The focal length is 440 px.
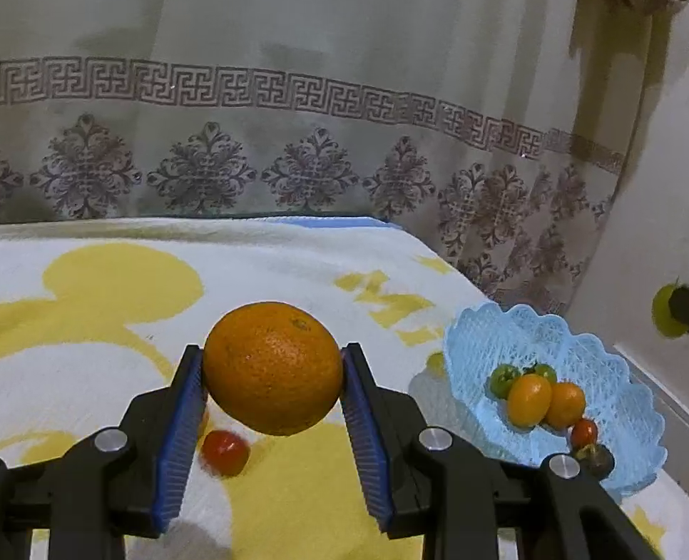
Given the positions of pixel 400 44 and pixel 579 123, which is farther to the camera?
pixel 579 123

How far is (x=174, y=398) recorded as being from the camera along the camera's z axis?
9.4 centimetres

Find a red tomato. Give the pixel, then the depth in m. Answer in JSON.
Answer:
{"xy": [225, 451], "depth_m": 0.238}

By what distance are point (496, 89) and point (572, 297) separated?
690mm

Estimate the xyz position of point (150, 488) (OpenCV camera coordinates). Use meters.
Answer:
(-0.033, 0.039, 0.067)

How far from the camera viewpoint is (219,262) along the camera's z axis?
1.439 ft

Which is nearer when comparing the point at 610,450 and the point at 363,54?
the point at 610,450

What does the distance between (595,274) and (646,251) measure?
157mm

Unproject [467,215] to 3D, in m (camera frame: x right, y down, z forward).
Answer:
(0.189, -0.094, 0.647)

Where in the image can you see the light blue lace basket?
[628, 401]

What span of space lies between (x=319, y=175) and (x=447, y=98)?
0.776ft

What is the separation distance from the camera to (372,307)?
1.378ft

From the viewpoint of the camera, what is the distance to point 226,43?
0.441m

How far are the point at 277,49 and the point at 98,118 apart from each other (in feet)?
0.761

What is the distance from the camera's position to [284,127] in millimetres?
547

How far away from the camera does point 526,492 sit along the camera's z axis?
7.4 centimetres

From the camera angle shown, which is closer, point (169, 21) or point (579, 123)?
point (169, 21)

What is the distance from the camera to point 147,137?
460mm

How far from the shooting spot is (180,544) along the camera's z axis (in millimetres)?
197

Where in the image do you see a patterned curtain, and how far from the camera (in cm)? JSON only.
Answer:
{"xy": [207, 95], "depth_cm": 46.4}
